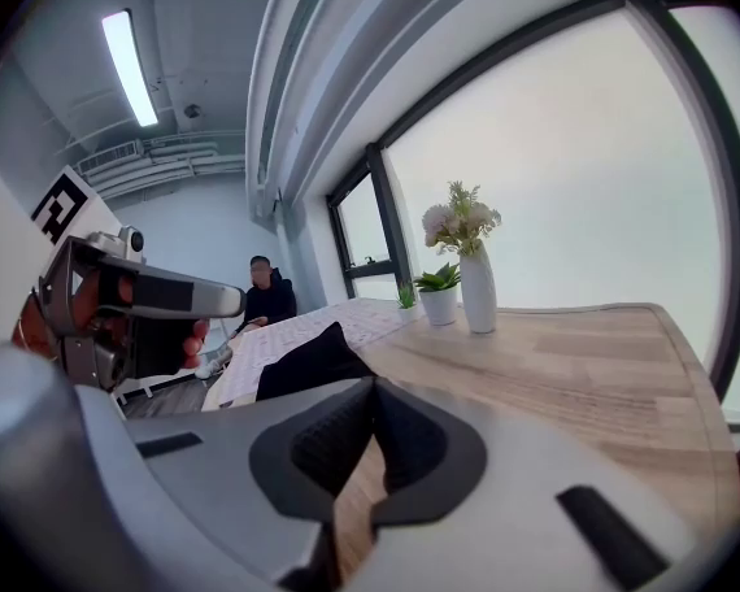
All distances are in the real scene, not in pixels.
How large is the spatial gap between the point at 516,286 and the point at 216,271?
3200 mm

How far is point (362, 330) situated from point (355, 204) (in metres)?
1.440

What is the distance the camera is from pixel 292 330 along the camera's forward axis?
0.851 metres

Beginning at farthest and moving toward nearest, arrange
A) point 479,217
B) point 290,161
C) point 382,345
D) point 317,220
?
1. point 317,220
2. point 290,161
3. point 382,345
4. point 479,217

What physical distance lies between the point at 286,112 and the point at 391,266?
129.8cm

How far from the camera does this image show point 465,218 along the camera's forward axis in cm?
32.8

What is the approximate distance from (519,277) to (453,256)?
1.261 ft

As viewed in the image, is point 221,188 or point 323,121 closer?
point 323,121

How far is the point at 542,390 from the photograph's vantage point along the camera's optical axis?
193 mm

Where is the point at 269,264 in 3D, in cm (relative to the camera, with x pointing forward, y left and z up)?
(176.4, 97.1, 29.8)

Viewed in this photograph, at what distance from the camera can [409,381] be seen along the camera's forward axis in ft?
1.042

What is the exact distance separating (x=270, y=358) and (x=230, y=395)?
188 millimetres

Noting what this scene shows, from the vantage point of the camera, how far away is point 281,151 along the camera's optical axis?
1269mm

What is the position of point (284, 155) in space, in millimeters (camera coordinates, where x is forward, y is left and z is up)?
(1339, 722, 1162)

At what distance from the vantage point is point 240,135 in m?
1.976

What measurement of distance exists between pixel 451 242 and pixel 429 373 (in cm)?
28.2

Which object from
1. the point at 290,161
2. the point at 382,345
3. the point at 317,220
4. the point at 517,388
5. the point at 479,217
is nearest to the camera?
the point at 517,388

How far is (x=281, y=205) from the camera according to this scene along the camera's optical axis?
93.67 inches

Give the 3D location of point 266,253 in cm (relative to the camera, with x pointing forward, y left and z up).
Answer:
(263.8, 150.6, 59.9)

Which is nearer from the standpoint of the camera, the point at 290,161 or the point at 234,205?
the point at 290,161

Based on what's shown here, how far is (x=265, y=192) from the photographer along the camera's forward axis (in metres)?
1.893

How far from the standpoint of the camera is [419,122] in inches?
35.63

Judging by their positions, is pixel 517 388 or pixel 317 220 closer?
pixel 517 388
